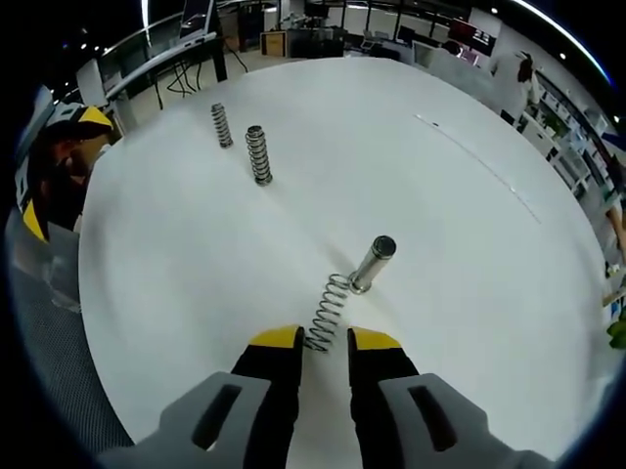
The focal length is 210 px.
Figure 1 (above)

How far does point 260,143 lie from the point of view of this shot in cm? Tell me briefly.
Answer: The photo places point 260,143 at a depth of 14.7 cm.
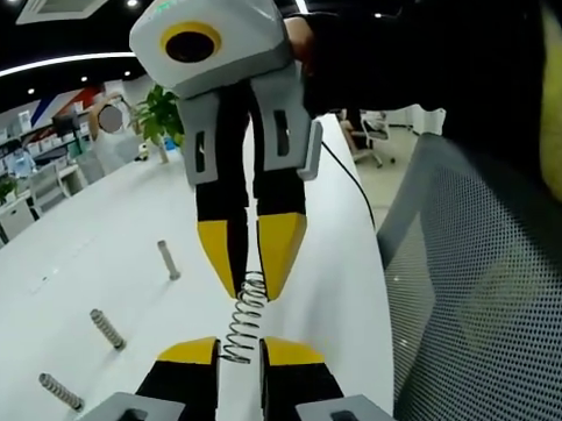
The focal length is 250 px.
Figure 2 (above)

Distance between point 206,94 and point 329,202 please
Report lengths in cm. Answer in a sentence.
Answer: The real-world distance between point 206,94 and point 329,202 is approximately 35.0 cm.
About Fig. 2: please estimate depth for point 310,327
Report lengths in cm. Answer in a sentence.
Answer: As far as I can tell, point 310,327 is 22.1 cm from the camera.
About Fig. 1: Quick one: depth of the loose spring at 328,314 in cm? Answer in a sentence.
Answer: Along the camera's viewing axis, the loose spring at 328,314 is 13.2 cm out.
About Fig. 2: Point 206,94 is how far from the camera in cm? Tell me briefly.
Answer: Point 206,94 sits 13.7 cm from the camera.
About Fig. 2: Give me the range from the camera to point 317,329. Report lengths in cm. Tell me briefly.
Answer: Point 317,329 lies at roughly 21.8 cm from the camera.
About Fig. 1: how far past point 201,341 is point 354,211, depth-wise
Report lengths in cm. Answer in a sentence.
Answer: Measured from the camera, point 354,211 sits behind point 201,341 by 6.1 cm.
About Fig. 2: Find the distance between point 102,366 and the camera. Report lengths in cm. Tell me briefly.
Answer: In camera coordinates, point 102,366 has a depth of 17.0 cm.
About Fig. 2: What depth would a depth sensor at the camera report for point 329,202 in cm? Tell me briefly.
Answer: The distance between the lens and point 329,202 is 45.5 cm.
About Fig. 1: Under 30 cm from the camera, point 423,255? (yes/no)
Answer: Yes.
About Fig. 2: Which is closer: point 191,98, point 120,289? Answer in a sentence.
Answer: Point 191,98 and point 120,289 differ in depth, and the closer of them is point 191,98.
